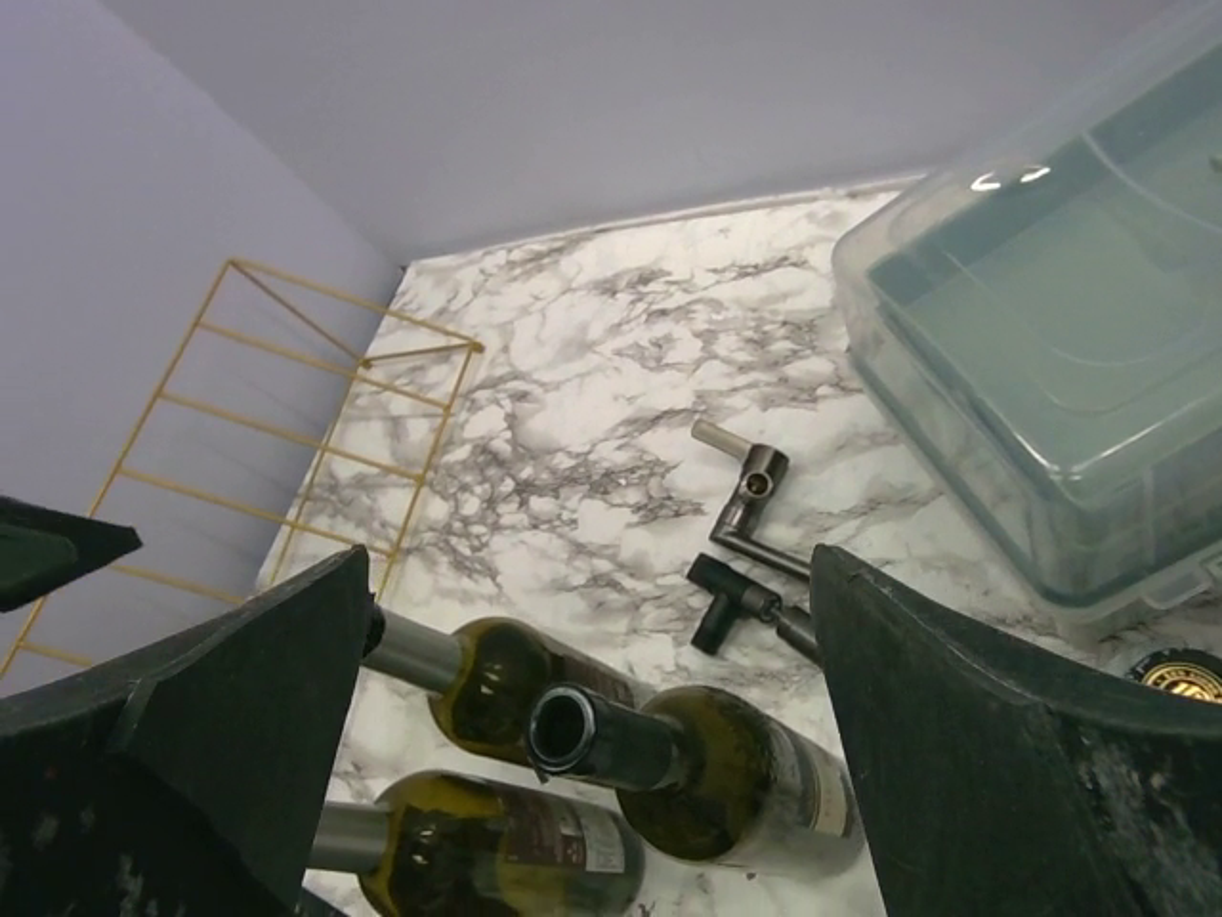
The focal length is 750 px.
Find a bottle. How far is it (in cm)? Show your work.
Pixel: (718, 784)
Endpoints: (655, 846), (743, 702)
Apparent size = √((743 − 655)² + (846 − 702)²) = 169 px
Real size ≈ 6.8 cm
Distance = focal length × real size / apparent size = 750 × 6.8 / 169 = 30.2 cm
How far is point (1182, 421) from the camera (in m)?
0.268
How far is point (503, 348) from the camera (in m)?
0.837
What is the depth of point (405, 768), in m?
0.636
